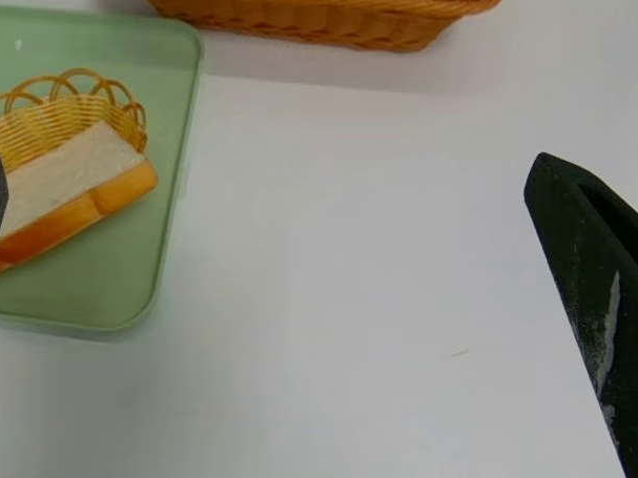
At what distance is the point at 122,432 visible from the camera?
41.6cm

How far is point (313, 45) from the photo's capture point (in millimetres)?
556

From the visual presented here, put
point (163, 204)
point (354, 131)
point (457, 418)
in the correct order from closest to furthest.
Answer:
point (457, 418) → point (163, 204) → point (354, 131)

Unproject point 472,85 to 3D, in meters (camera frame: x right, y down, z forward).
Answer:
(0.117, -0.121, 0.554)

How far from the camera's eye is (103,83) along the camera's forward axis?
459 millimetres

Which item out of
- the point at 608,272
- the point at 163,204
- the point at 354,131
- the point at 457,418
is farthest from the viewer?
the point at 354,131

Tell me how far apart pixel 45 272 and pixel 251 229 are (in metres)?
0.15

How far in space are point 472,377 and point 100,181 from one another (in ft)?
0.88

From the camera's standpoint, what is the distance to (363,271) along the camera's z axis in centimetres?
47.8

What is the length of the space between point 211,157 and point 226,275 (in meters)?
0.10

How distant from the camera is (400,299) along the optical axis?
1.549 feet

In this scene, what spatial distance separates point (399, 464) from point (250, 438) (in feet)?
0.30

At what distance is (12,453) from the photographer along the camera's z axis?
402 mm

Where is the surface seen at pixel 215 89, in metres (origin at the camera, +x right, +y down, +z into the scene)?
(-0.082, -0.118, 0.529)

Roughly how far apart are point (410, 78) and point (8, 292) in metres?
0.34

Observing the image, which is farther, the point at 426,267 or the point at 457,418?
the point at 426,267

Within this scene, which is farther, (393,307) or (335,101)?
(335,101)

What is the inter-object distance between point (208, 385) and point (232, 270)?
8.0 centimetres

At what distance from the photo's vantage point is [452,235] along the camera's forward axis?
1.627 feet

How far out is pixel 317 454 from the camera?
42.5 cm

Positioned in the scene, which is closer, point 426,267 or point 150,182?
point 150,182

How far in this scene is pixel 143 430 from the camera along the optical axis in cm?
41.8

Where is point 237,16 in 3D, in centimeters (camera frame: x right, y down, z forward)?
(-6.5, -17.6, 52.7)
